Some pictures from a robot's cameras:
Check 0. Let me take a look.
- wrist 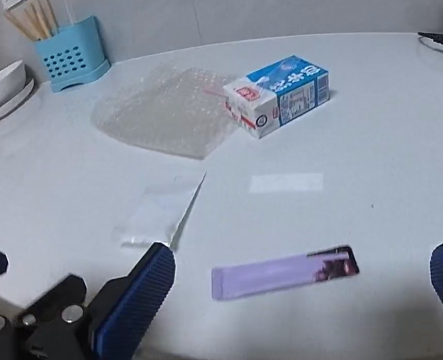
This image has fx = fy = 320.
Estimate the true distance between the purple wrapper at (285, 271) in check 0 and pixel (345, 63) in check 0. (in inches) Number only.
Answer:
14.0
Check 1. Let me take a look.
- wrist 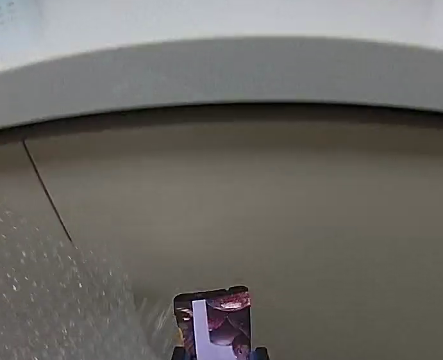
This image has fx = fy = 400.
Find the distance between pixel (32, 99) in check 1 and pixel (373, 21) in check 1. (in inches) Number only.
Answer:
7.8
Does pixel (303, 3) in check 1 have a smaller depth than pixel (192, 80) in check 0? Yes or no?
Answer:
Yes.
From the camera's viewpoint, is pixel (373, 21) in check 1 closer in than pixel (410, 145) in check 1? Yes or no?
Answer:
Yes.
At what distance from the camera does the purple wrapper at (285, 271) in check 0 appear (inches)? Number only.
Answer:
8.6
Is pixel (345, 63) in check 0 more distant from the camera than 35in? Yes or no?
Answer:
No.
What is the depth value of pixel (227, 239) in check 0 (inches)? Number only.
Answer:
10.1
